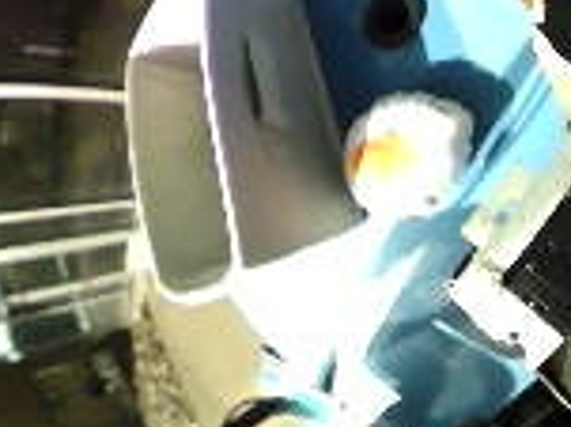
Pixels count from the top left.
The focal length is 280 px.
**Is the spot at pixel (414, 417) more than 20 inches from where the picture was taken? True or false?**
False

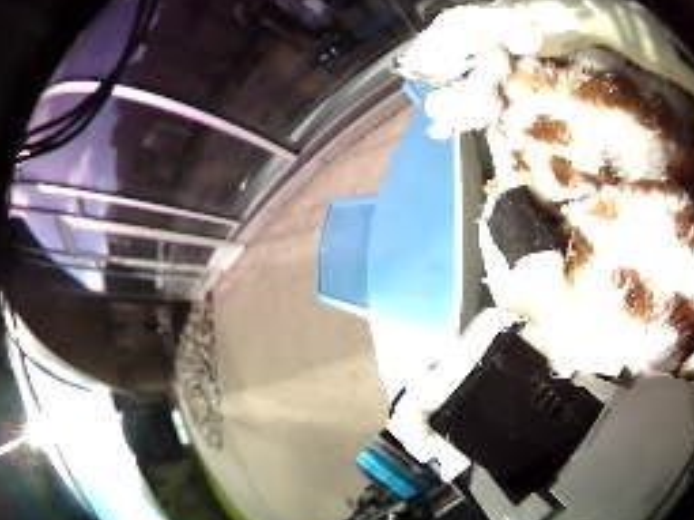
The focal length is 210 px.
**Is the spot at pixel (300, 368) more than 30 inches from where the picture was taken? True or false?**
True

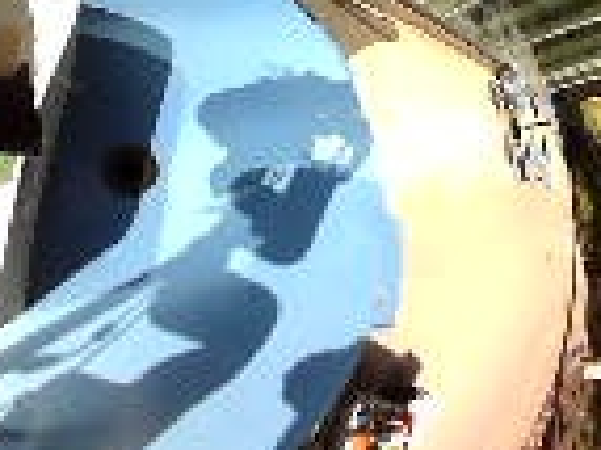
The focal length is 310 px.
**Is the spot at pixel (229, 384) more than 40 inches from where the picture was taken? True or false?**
False

